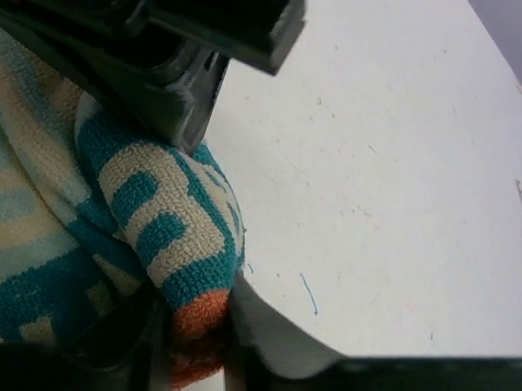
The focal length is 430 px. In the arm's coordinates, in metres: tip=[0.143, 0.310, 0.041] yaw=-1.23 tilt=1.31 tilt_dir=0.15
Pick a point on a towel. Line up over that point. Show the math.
Towel: pixel (12, 212)
Spot straight below the gripper: (150, 290)
Error right in the image ≈ -0.061 m
Error up in the image ≈ 0.011 m
Image right, in the arm's axes = (cos(yaw), sin(yaw)) = (cos(-1.23), sin(-1.23)) = (0.334, -0.942)
Image up, in the arm's axes = (-sin(yaw), cos(yaw)) = (0.942, 0.334)
Move = error right * image right + error up * image up = -0.061 * (0.334, -0.942) + 0.011 * (0.942, 0.334) = (-0.010, 0.061) m
Target = tip + move = (0.143, 0.310) + (-0.010, 0.061) = (0.133, 0.371) m
Length of the move = sqrt((-0.010)^2 + 0.061^2) = 0.062 m
Lined up before the move (within 0.02 m)? 0.062 >= 0.02, so no
